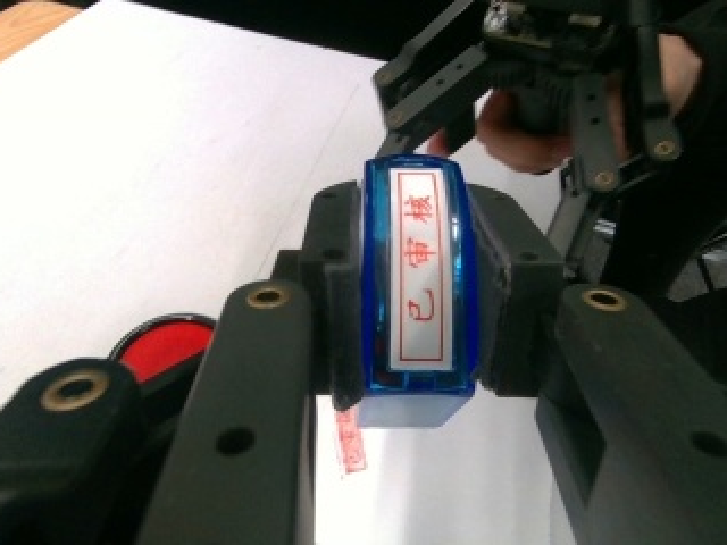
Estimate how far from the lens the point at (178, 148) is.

38.6 centimeters

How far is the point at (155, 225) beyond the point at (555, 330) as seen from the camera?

24.9 centimeters

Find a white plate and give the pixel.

There isn't a white plate in this view.

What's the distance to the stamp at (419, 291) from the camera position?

8.6 centimeters

